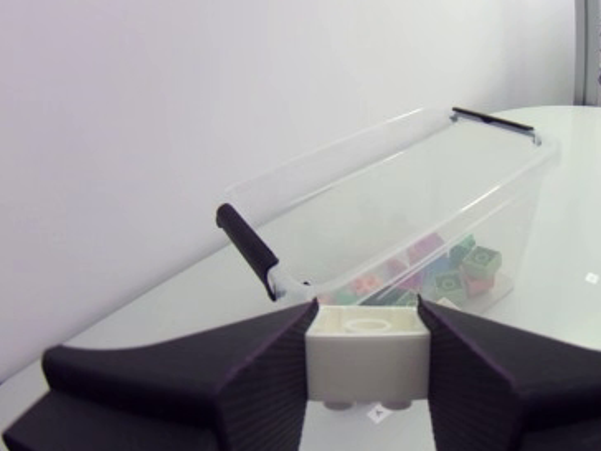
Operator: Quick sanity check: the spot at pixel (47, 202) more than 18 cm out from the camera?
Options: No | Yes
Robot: Yes
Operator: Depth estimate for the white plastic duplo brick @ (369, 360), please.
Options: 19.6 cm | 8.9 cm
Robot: 8.9 cm
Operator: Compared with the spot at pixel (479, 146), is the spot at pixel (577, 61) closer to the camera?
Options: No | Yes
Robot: No
